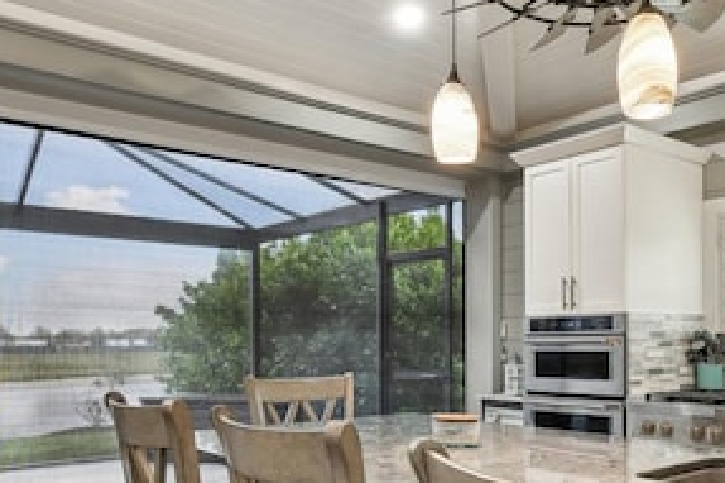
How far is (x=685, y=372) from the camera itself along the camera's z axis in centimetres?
418

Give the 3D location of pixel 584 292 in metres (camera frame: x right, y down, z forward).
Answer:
(1.31, 0.29, 4.27)

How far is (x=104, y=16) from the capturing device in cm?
409

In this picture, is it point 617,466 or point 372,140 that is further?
point 372,140

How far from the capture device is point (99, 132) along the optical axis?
4702 mm

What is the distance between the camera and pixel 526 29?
13.7 feet

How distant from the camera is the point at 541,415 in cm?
446

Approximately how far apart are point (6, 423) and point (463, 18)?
3228mm

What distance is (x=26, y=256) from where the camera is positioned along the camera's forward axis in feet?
15.0

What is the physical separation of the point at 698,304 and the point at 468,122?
2.74 m

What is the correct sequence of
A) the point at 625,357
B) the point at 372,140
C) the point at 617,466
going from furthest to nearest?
the point at 372,140, the point at 625,357, the point at 617,466

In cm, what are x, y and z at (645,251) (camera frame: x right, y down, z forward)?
(159, 5, 406)

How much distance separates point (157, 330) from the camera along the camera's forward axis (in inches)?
191

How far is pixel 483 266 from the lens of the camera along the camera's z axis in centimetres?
567

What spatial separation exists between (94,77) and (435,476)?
146 inches

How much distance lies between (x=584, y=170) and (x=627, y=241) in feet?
1.77

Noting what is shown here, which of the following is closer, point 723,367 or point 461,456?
point 461,456

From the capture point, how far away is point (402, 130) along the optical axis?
5.14 metres

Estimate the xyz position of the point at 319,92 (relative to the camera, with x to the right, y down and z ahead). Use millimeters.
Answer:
(-207, -869, 4833)

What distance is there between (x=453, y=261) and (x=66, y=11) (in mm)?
2983

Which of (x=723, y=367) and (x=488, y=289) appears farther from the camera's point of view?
(x=488, y=289)

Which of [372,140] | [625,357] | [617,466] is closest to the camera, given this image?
[617,466]

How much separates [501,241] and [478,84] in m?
1.32
